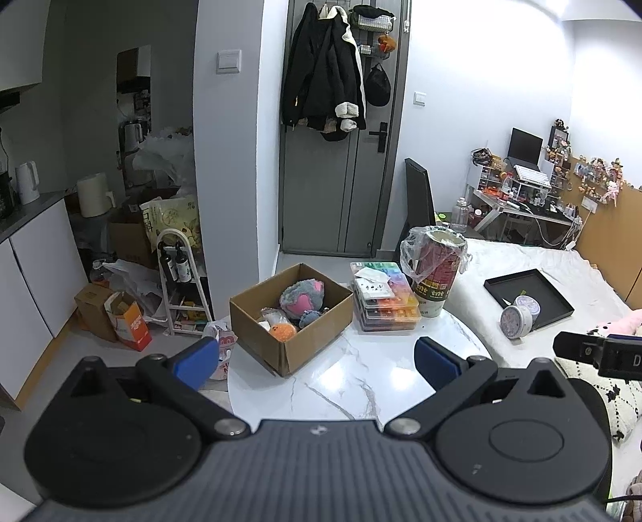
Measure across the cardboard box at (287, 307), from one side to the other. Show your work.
Actual span ≈ 18.1 cm
Edges: (265, 280), (322, 348)
Span in pixels = √((322 − 265)² + (348 − 280)²) = 89 px
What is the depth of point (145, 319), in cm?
135.0
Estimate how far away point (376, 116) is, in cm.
174.8
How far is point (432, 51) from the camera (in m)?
1.49
